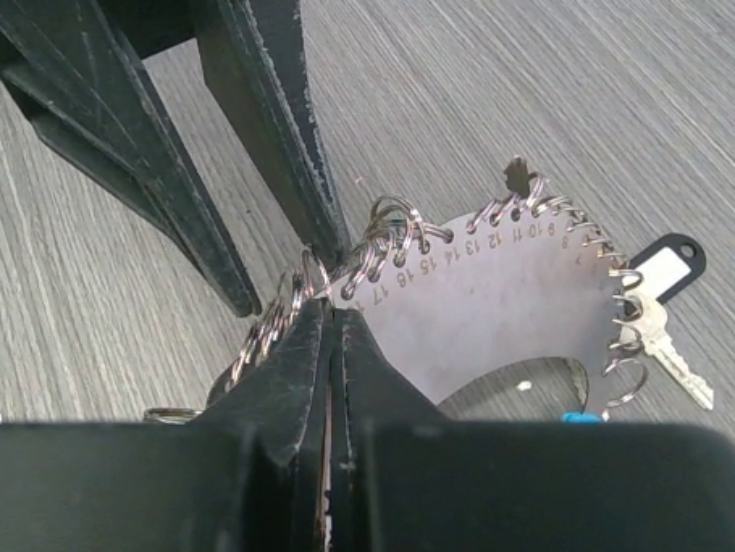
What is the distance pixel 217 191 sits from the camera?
0.283 m

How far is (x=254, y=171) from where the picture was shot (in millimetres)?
287

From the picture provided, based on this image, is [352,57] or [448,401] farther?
[352,57]

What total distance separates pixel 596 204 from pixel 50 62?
0.234 meters

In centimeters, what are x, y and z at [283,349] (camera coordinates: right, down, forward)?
(-1.5, 1.3, 11.4)

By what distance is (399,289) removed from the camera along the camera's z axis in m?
0.178

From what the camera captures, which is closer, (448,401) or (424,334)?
(424,334)

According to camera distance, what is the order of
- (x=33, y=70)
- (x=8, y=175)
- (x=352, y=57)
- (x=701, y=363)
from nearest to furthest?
(x=33, y=70) → (x=701, y=363) → (x=8, y=175) → (x=352, y=57)

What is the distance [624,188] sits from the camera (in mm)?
285

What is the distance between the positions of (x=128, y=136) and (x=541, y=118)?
0.227 metres

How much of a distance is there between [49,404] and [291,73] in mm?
179

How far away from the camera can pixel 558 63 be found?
0.314m

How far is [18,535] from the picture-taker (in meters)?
0.031

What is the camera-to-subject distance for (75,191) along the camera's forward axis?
28.2 cm

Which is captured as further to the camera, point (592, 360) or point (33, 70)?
point (592, 360)

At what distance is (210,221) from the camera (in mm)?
135

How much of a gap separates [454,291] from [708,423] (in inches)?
4.96

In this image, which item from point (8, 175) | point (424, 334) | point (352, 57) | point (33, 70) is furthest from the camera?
point (352, 57)

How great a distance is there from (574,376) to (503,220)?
0.273 ft

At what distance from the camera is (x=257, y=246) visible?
0.271 metres

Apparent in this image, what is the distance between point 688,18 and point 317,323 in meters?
0.301

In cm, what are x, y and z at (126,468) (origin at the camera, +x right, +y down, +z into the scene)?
(-1.3, 1.0, 3.3)

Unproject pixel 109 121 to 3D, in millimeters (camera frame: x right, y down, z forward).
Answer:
(-49, -29, 118)
